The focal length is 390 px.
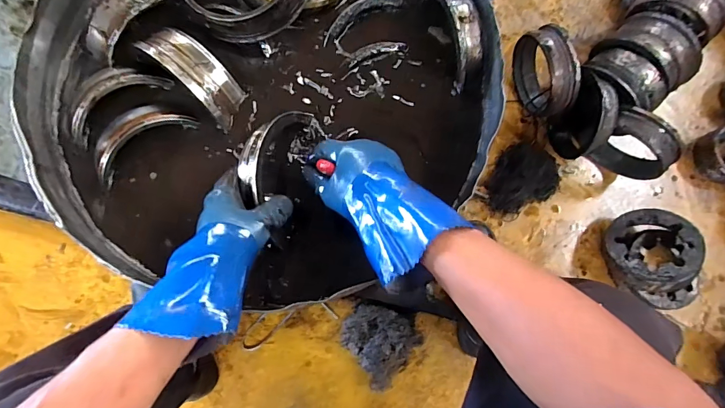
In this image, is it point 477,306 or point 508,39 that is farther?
point 508,39

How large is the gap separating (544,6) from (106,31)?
95.1cm

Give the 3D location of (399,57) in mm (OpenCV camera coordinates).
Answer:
(52, -207, 556)

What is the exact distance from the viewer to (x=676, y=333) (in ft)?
1.163

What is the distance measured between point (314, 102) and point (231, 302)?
1.002 feet

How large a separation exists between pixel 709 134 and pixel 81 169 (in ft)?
4.117

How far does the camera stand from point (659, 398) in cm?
23.7

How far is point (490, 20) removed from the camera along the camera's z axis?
50.4 centimetres

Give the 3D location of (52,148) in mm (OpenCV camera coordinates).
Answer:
(-393, -71, 500)

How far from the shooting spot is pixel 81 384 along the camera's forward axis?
0.295m

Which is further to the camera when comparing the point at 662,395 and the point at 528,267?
the point at 528,267

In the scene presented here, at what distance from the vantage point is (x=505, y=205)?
879 millimetres

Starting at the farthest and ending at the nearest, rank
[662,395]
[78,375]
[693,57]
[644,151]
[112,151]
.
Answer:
1. [644,151]
2. [693,57]
3. [112,151]
4. [78,375]
5. [662,395]

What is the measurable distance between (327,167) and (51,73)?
1.341 ft

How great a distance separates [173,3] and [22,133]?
9.83 inches

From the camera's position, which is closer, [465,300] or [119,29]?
[465,300]

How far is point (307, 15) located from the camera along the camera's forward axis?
56.1 cm

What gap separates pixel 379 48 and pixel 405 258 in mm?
328

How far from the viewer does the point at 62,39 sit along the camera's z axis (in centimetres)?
53.0

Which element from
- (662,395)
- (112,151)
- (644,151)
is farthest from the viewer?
(644,151)

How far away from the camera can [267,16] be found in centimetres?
51.5

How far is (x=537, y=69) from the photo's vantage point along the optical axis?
0.939 metres

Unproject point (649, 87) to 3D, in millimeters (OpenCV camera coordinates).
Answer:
(576, -233, 791)
